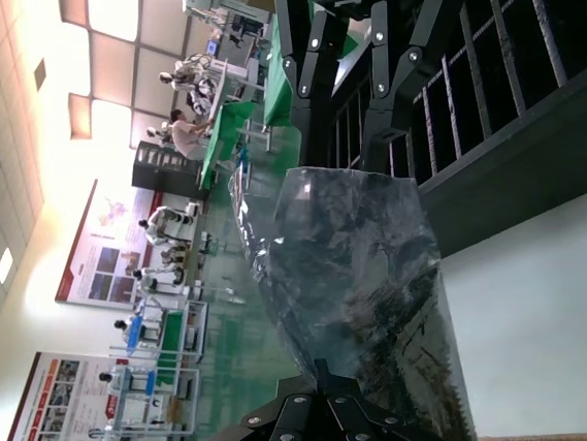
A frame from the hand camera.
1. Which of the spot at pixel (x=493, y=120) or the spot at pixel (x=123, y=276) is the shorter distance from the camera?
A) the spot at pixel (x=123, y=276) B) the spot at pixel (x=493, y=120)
B
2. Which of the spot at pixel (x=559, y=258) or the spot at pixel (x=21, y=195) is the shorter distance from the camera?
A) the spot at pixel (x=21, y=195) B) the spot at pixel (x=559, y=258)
B
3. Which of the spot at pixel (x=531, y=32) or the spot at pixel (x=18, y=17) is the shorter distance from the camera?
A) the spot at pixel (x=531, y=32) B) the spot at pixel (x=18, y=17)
A
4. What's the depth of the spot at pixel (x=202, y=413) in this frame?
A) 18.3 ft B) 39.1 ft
A
